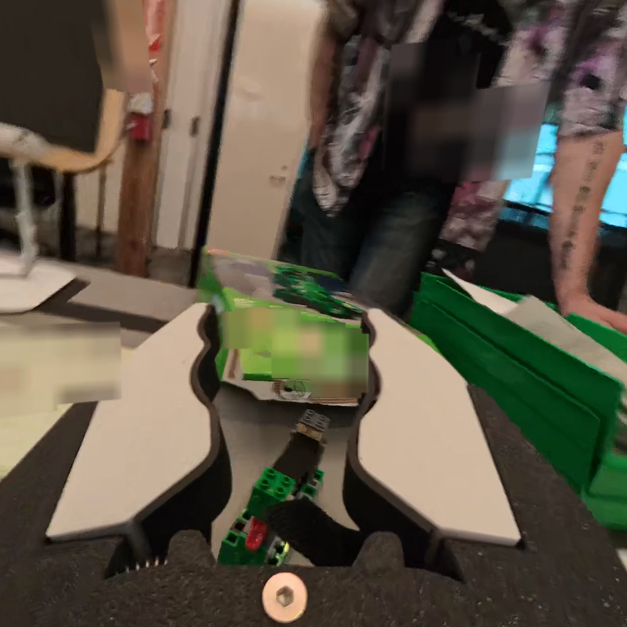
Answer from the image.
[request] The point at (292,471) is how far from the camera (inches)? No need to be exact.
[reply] 8 in
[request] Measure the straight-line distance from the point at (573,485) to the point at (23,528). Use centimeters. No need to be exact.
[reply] 32 cm
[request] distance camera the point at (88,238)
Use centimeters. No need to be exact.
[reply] 320 cm
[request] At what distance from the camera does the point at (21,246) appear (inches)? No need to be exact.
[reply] 86 in
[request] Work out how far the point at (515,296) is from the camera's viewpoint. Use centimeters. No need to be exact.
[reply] 54 cm
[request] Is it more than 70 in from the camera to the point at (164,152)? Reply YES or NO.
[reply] YES
